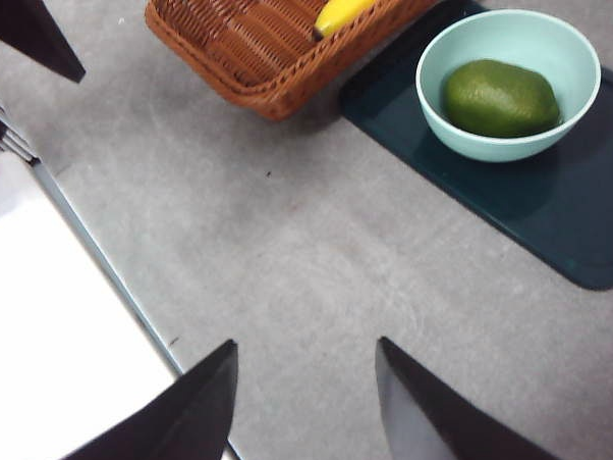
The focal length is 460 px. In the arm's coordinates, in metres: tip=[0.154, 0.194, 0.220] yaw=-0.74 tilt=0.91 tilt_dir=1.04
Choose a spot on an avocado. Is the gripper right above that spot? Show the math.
Avocado: pixel (500, 99)
Where the gripper would land: (381, 439)
Offset right in the image ≈ 0.105 m
Offset up in the image ≈ 0.213 m
Image right, in the arm's axes = (cos(yaw), sin(yaw)) = (cos(-0.74), sin(-0.74)) = (0.738, -0.674)
Image up, in the arm's axes = (-sin(yaw), cos(yaw)) = (0.674, 0.738)
Move = offset right × image right + offset up × image up = 0.105 × (0.738, -0.674) + 0.213 × (0.674, 0.738) = (0.221, 0.086) m
New position = tip + move = (0.154, 0.194) + (0.221, 0.086) = (0.375, 0.280) m
Length of the move = √(0.221² + 0.086²) = 0.237 m
Lined up (within 0.02 m)? 0.237 ≥ 0.02, so no
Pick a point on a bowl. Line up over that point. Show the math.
Bowl: pixel (573, 56)
Where the gripper would land: (381, 439)
Offset right in the image ≈ 0.159 m
Offset up in the image ≈ 0.243 m
Image right, in the arm's axes = (cos(yaw), sin(yaw)) = (cos(-0.74), sin(-0.74)) = (0.738, -0.674)
Image up, in the arm's axes = (-sin(yaw), cos(yaw)) = (0.674, 0.738)
Move = offset right × image right + offset up × image up = 0.159 × (0.738, -0.674) + 0.243 × (0.674, 0.738) = (0.281, 0.072) m
New position = tip + move = (0.154, 0.194) + (0.281, 0.072) = (0.435, 0.266) m
Length of the move = √(0.281² + 0.072²) = 0.290 m
Lined up to begin with (within 0.02 m)? 0.290 ≥ 0.02, so no
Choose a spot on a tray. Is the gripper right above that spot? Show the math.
Tray: pixel (541, 204)
Where the gripper would land: (381, 439)
Offset right in the image ≈ 0.127 m
Offset up in the image ≈ 0.155 m
Image right, in the arm's axes = (cos(yaw), sin(yaw)) = (cos(-0.74), sin(-0.74)) = (0.738, -0.674)
Image up, in the arm's axes = (-sin(yaw), cos(yaw)) = (0.674, 0.738)
Move = offset right × image right + offset up × image up = 0.127 × (0.738, -0.674) + 0.155 × (0.674, 0.738) = (0.198, 0.029) m
New position = tip + move = (0.154, 0.194) + (0.198, 0.029) = (0.352, 0.223) m
Length of the move = √(0.198² + 0.029²) = 0.200 m
Lined up (within 0.02 m)? 0.200 ≥ 0.02, so no
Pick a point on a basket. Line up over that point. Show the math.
Basket: pixel (267, 52)
Where the gripper would land: (381, 439)
Offset right in the image ≈ -0.083 m
Offset up in the image ≈ 0.347 m
Image right, in the arm's axes = (cos(yaw), sin(yaw)) = (cos(-0.74), sin(-0.74)) = (0.738, -0.674)
Image up, in the arm's axes = (-sin(yaw), cos(yaw)) = (0.674, 0.738)
Move = offset right × image right + offset up × image up = -0.083 × (0.738, -0.674) + 0.347 × (0.674, 0.738) = (0.173, 0.312) m
New position = tip + move = (0.154, 0.194) + (0.173, 0.312) = (0.327, 0.506) m
Length of the move = √(0.173² + 0.312²) = 0.357 m
Lined up to begin with (within 0.02 m)? 0.357 ≥ 0.02, so no
